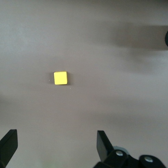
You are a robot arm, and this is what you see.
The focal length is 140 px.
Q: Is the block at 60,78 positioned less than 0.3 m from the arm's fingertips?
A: no
